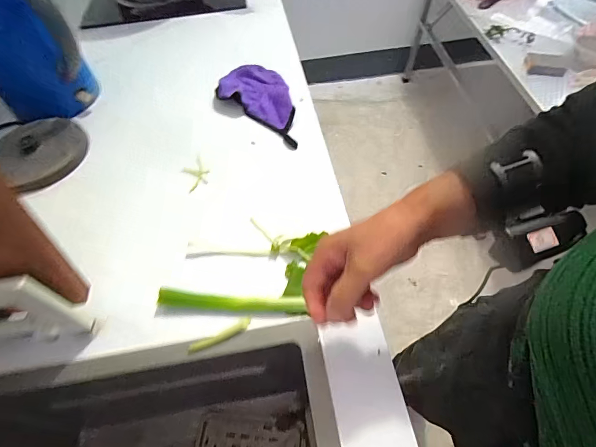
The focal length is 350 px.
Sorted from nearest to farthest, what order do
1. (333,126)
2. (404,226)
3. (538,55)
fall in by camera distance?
1. (404,226)
2. (538,55)
3. (333,126)

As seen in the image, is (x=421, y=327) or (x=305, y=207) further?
(x=421, y=327)

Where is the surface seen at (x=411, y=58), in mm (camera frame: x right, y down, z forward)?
(614, -897, 1900)

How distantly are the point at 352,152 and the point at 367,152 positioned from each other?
7.1 centimetres

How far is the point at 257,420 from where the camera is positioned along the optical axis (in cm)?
51.6

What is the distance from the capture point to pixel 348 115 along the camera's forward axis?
1796 mm

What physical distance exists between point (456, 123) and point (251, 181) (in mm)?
1466

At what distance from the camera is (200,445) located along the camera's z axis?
50.6 cm

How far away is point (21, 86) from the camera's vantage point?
0.602 m

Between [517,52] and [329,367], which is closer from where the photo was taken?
[329,367]

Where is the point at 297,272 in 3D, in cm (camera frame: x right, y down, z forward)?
(0.0, 5.9, 42.8)

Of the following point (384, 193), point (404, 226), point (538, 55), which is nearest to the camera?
point (404, 226)

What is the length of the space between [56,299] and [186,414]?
0.926 ft

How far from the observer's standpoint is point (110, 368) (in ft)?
1.223

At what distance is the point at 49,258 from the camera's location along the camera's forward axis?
34.2 cm

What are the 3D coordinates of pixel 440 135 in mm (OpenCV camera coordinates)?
(675, -420, 1663)

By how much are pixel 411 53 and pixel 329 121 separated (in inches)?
23.65

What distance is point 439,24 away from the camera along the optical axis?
158.2 cm

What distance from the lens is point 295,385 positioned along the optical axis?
0.538m

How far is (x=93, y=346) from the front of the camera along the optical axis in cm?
39.7

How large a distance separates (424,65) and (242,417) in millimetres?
1996

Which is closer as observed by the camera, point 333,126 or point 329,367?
point 329,367

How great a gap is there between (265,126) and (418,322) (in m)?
0.909
